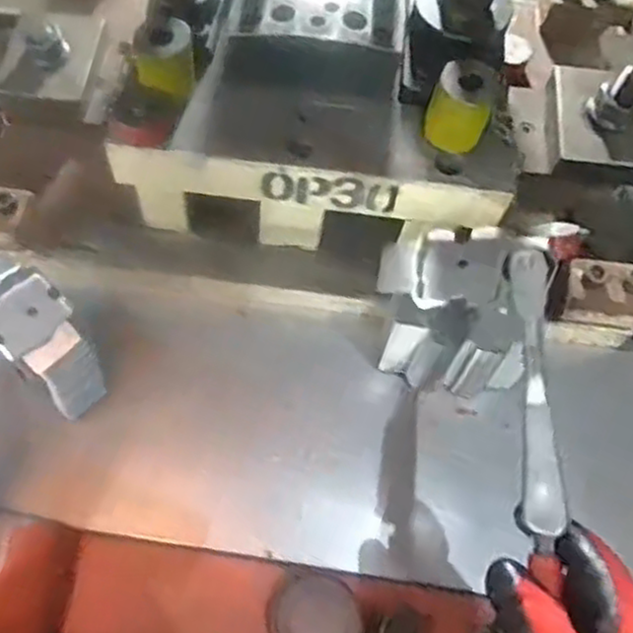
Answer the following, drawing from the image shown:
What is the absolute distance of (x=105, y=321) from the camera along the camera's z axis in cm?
55.9

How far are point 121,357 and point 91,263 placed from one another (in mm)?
81

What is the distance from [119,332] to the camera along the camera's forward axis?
56.2 cm

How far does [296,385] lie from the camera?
576 mm

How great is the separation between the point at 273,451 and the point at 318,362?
79 millimetres

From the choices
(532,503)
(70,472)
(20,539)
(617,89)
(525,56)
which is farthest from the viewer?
(525,56)

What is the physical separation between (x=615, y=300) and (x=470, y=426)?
0.141 meters

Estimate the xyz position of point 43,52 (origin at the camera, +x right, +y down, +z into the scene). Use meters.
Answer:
(-0.237, -0.228, 0.580)

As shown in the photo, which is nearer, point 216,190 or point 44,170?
point 216,190

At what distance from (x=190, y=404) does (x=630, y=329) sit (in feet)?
1.127

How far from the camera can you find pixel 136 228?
1.899 ft

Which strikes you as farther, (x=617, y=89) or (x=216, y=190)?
(x=617, y=89)

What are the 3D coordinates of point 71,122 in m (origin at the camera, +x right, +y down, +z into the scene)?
(-0.223, -0.175, 0.612)

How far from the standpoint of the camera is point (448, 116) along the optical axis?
0.509 m

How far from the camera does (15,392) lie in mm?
541

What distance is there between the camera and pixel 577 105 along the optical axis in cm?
62.6

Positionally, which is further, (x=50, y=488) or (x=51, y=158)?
(x=51, y=158)

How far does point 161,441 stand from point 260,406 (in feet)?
0.272

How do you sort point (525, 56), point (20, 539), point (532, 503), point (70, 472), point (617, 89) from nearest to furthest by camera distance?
point (532, 503) < point (20, 539) < point (70, 472) < point (617, 89) < point (525, 56)

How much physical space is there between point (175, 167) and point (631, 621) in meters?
0.384

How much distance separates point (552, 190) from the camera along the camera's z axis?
2.020ft

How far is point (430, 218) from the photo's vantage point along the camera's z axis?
1.727 feet

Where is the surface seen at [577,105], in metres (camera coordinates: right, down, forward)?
(0.214, -0.179, 0.626)
